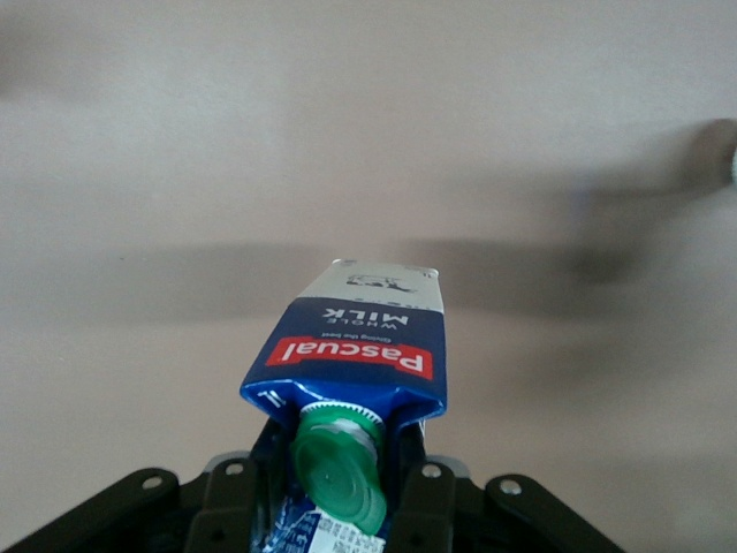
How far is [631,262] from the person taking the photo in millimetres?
501

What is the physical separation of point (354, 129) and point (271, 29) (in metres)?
0.122

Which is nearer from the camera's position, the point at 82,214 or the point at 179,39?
the point at 179,39

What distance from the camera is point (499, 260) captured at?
1.640 ft

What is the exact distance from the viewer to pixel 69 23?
425 millimetres

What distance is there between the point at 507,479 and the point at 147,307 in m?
0.500

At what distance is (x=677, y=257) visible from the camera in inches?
19.63

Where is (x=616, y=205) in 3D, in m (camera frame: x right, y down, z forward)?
(0.265, -0.082, 0.481)

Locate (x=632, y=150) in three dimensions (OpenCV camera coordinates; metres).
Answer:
(0.273, -0.137, 0.464)

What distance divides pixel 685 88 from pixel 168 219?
1.817ft

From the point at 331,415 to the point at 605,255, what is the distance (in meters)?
0.458

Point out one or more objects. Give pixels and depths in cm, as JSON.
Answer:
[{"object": "milk", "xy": [358, 346], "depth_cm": 16.2}, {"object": "green cap", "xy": [341, 467], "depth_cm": 13.2}]

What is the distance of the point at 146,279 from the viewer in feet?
1.654

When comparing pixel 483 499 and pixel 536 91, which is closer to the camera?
pixel 483 499

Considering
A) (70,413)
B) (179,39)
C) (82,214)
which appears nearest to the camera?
(179,39)

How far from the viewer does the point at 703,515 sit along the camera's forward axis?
2.010 feet

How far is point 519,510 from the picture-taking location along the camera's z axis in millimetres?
100

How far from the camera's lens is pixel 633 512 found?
61.1 cm
